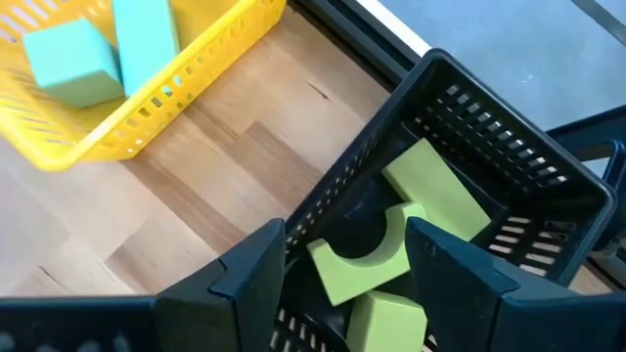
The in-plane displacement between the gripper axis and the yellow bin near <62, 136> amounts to 5 inches left and 1 inch up.
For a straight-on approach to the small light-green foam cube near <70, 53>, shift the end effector 5 inches left and 2 inches up.
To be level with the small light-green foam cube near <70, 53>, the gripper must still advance 3 inches.
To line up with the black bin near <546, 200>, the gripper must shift right.
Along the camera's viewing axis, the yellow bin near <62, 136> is 6 inches out.
